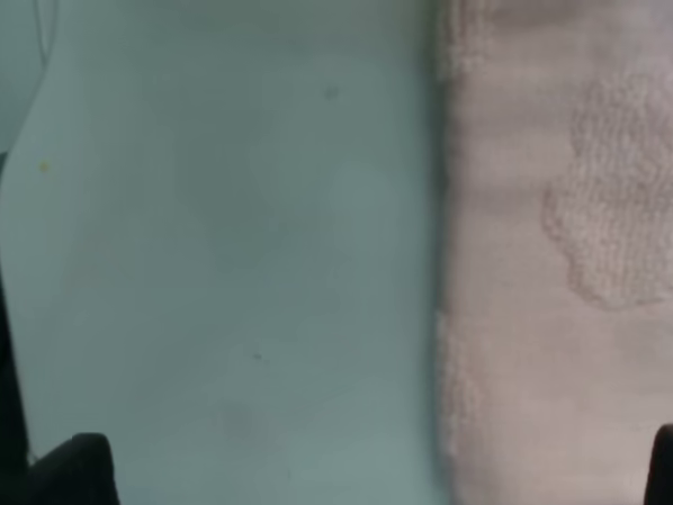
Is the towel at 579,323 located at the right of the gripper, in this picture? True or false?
True

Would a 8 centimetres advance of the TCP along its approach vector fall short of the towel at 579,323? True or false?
False

